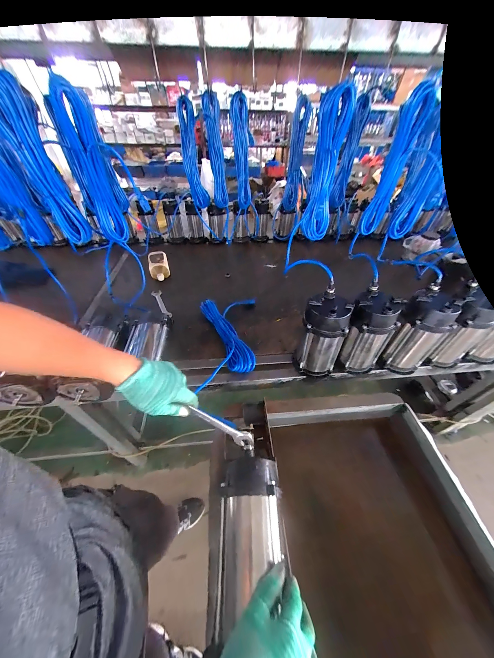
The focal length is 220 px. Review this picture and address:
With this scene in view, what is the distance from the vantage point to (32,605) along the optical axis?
0.19 meters

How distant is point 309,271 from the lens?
1.01 metres

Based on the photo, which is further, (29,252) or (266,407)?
(29,252)

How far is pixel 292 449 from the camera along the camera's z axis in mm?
697

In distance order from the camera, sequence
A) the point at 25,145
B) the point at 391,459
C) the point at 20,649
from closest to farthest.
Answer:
1. the point at 20,649
2. the point at 25,145
3. the point at 391,459

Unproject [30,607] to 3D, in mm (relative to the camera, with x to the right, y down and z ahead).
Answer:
(-188, 242, 190)

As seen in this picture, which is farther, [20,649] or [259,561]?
[259,561]

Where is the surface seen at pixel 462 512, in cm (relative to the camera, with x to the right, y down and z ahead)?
(50.7, 43.1, 51.4)

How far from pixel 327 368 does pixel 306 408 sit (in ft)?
0.46

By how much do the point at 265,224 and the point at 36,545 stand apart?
1.43 meters

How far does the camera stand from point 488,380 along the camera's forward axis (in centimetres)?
107.2

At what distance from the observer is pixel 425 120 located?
1.829 ft

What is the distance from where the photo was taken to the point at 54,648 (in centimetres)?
19.5

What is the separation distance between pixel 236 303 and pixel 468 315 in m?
0.74

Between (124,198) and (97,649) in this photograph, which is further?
(124,198)

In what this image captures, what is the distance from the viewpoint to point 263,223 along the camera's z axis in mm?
1313

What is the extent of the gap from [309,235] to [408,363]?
526mm

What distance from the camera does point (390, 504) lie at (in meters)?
0.62

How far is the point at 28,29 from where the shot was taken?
1.390 feet

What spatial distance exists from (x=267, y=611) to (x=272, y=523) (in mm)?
101

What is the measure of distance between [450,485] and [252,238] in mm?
1356

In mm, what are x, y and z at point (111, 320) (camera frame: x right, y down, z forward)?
(-432, -26, 699)

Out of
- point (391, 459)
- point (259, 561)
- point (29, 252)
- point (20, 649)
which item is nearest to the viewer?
point (20, 649)
